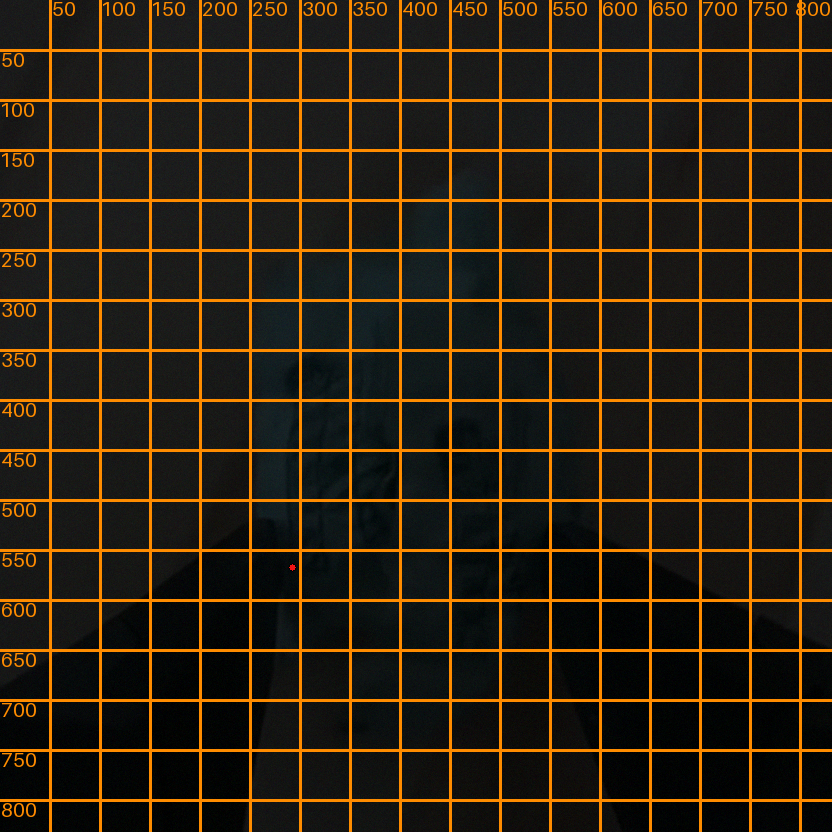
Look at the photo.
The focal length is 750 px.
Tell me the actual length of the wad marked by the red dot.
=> Looks like 69 mm.
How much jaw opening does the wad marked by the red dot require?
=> My estimate is 46 mm.
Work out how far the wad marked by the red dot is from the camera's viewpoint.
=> Depth: 103 mm.
